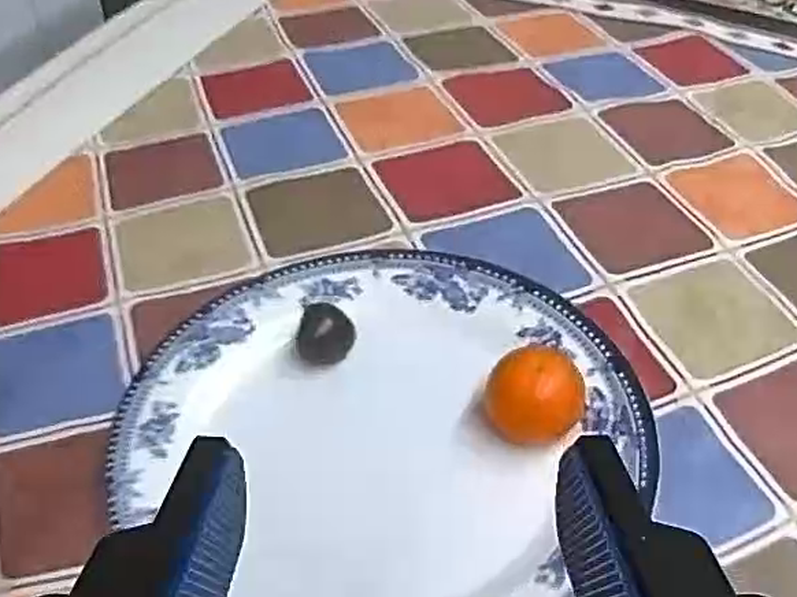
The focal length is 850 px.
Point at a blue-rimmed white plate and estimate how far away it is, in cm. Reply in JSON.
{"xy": [399, 564], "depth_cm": 28.9}
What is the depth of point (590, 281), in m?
0.41
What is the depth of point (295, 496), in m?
0.31
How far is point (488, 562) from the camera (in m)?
0.29
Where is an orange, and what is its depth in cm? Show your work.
Pixel: (536, 390)
Endpoints: (485, 395), (584, 395)
Size in pixels = 584 - 485 = 99 px
Actual size ≈ 3.8 cm
Depth = focal length · actual size / size in pixels = 850 · 3.8 / 99 = 32.6 cm
